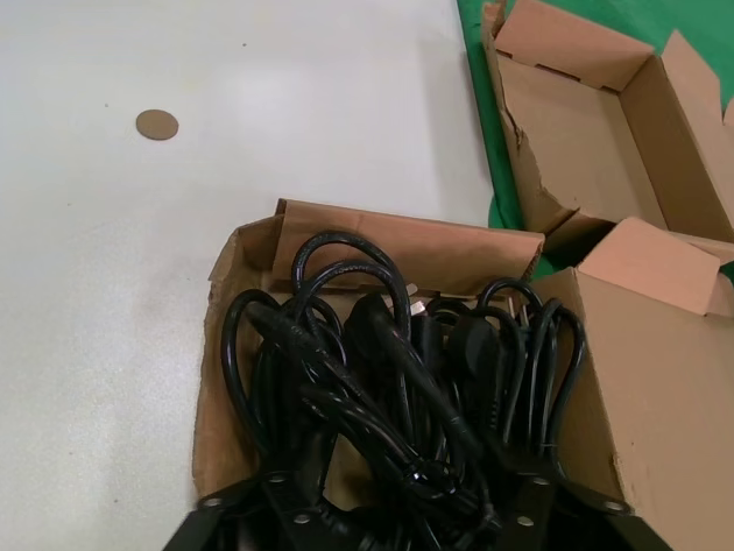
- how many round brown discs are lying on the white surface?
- there's just one.
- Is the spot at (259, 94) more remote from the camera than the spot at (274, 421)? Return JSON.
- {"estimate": true}
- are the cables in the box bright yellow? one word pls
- no
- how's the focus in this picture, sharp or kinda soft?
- a bit soft
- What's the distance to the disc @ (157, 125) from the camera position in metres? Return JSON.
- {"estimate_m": 0.303}
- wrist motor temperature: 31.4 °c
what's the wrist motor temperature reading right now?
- the wrist motor is at 31.4 °c.
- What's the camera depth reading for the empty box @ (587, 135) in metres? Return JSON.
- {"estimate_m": 0.454}
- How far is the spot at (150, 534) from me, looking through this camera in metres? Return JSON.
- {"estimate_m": 0.209}
